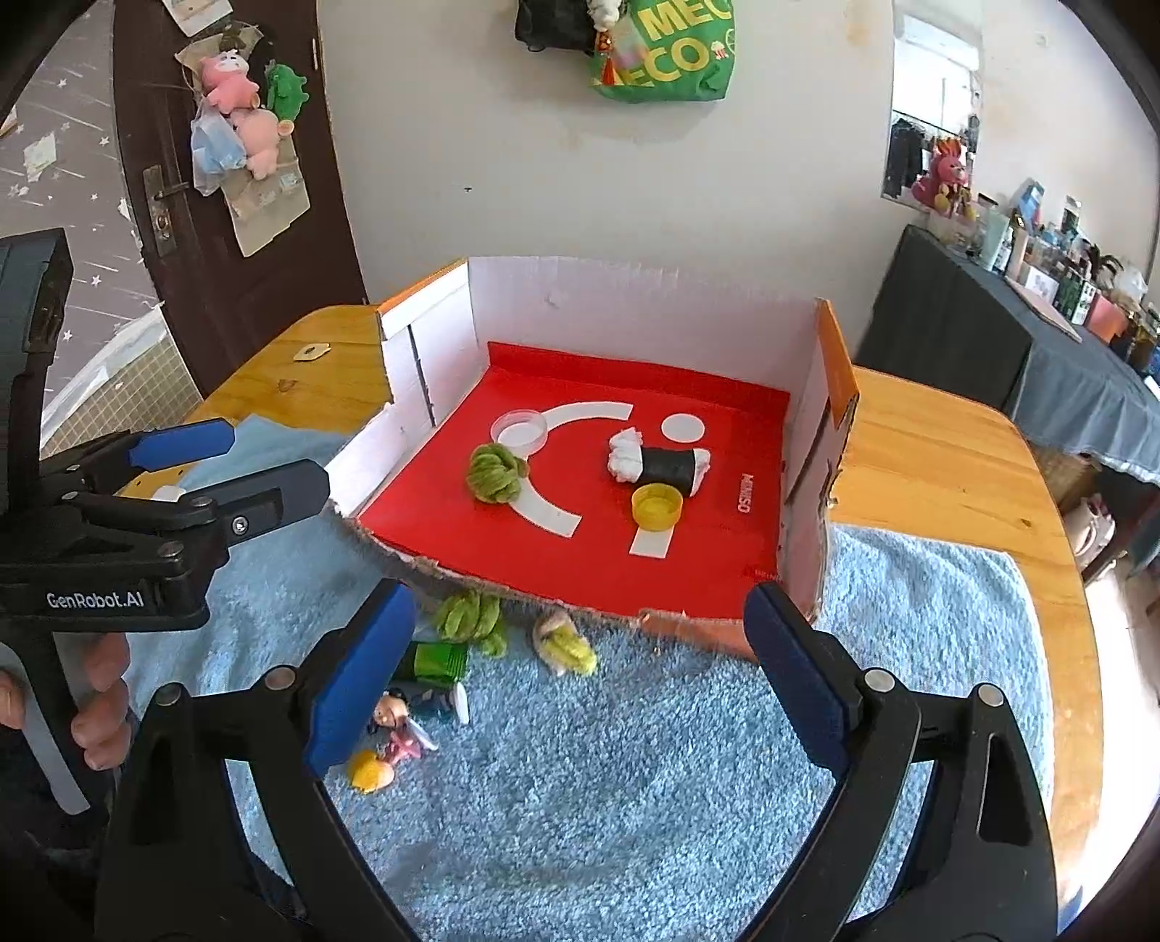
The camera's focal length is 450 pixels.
> Ignore everything else; how wide is the yellow plastic lid at (658, 505), in cm? Use a full sentence.
Side to side, the width of the yellow plastic lid at (658, 505) is about 3.0 cm.
> Which has the larger distance to the camera, the blue fluffy towel at (642, 799) or the yellow plastic lid at (658, 505)? Use a full sentence.
Seen from the camera, of the blue fluffy towel at (642, 799) and the yellow plastic lid at (658, 505) the further one is the yellow plastic lid.
> 1.9 cm wide hole, the yellow-green fuzzy toy at (493, 469) pass or not
Yes or no?
no
